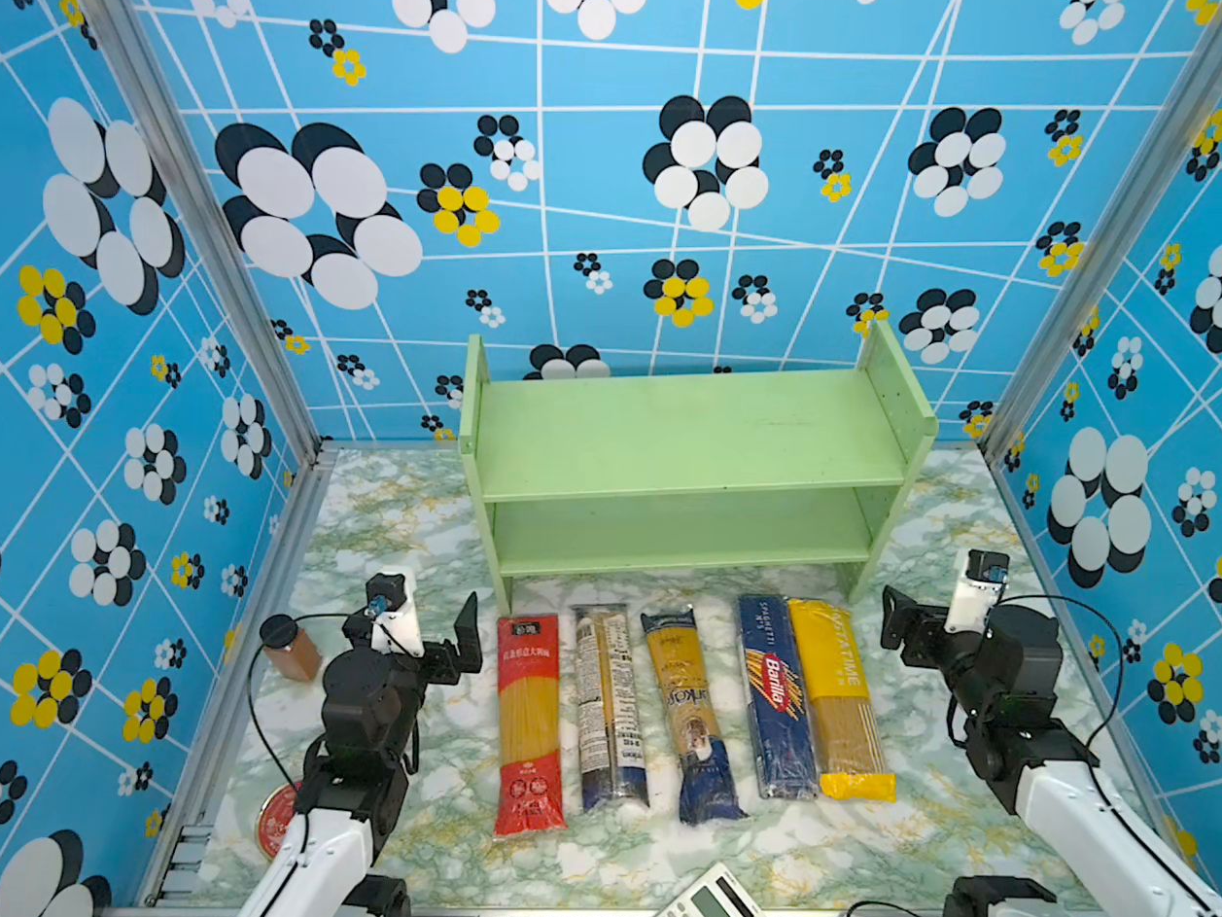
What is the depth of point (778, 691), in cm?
89.6
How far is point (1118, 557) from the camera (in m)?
0.971
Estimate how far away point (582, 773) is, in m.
0.862
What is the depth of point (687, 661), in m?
0.936
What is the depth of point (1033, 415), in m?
1.153
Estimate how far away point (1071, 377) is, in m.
1.066
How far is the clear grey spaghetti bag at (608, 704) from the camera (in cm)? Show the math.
Real span: about 25.8 cm
Edges: (600, 605), (616, 804)
Apparent span = sqrt((616 - 600)^2 + (804 - 605)^2) = 200 px
Focal length: about 720 px
Distance = focal length * real span / apparent span = 720 * 25.8 / 200 = 92.9 cm
